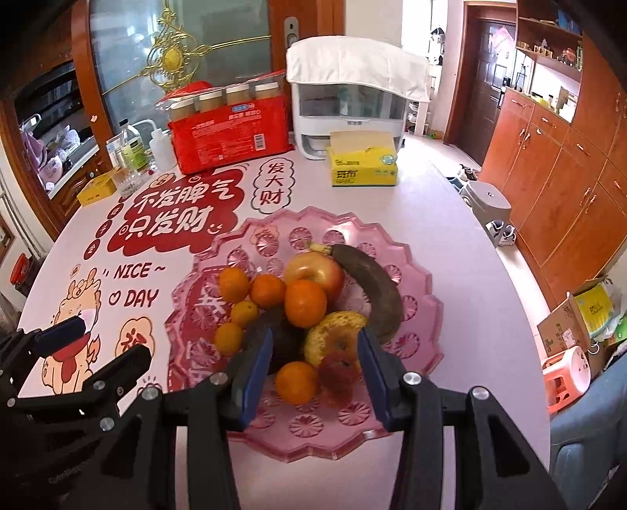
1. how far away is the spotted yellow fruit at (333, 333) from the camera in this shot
20.4 cm
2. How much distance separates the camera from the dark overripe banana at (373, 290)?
23.1 cm
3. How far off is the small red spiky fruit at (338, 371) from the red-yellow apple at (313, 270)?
10.8 cm
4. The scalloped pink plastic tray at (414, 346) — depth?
20.5 cm
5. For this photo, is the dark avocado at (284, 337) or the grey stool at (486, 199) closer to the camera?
The dark avocado
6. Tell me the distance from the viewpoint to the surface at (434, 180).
47.0 cm
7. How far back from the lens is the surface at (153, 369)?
23.4 cm
